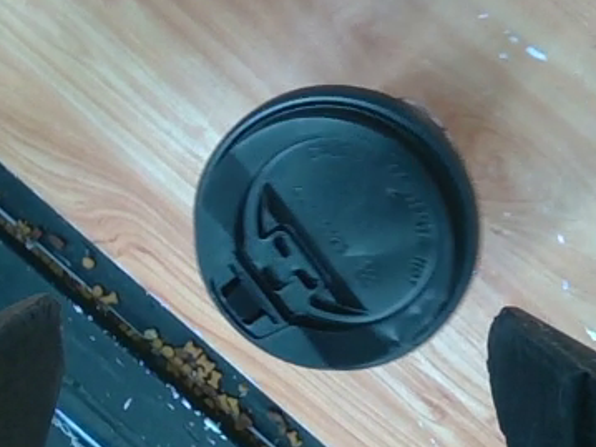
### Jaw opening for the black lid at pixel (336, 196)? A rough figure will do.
8 centimeters

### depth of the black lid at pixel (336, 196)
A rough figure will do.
21 centimeters

